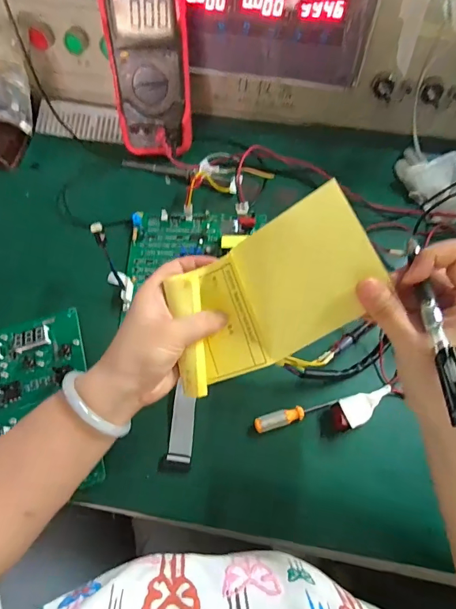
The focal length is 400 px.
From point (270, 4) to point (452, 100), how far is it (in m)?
0.251

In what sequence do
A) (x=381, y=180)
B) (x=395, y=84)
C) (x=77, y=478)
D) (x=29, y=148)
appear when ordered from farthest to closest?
1. (x=381, y=180)
2. (x=29, y=148)
3. (x=395, y=84)
4. (x=77, y=478)

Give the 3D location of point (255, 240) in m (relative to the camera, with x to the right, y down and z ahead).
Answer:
(0.020, -0.046, 0.300)

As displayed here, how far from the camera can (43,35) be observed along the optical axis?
55.5 centimetres

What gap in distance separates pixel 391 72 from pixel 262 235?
372mm

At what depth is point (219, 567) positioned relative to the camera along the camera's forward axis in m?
0.300

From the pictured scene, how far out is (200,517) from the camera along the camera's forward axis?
1.343 ft

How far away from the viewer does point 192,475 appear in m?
0.419

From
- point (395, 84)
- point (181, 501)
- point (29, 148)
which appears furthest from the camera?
point (29, 148)

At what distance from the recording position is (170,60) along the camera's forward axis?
0.518 m

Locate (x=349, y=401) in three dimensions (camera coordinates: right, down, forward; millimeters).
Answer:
(130, 105, 420)

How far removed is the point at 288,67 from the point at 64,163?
1.116 feet

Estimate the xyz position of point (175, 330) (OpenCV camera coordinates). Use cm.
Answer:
(-4.0, 2.1, 29.6)

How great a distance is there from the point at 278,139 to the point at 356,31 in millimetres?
265

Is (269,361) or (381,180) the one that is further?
(381,180)

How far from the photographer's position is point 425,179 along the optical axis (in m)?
0.544

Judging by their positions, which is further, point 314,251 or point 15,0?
point 15,0

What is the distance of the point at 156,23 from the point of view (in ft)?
1.613

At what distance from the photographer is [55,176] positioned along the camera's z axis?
0.590 meters

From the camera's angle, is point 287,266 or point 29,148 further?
point 29,148

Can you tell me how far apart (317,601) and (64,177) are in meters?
0.588

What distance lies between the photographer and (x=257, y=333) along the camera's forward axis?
0.324 metres

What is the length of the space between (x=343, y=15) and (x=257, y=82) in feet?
0.407
